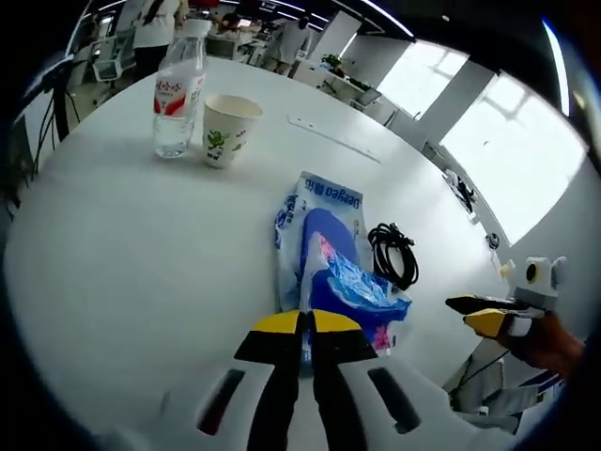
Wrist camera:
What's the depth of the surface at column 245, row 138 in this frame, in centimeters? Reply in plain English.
From where the picture was taken, the surface at column 245, row 138 is about 21.6cm away.
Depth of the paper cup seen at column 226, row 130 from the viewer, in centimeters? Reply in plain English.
Seen from the camera, the paper cup seen at column 226, row 130 lies at a depth of 18.7cm.
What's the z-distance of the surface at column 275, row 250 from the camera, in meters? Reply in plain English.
The distance between the lens and the surface at column 275, row 250 is 0.206m.
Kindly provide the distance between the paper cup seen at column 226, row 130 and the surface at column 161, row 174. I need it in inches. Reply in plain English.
The estimated distance from the surface at column 161, row 174 to the paper cup seen at column 226, row 130 is 3.9in.
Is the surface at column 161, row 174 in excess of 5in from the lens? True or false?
True
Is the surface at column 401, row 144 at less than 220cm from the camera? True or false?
True
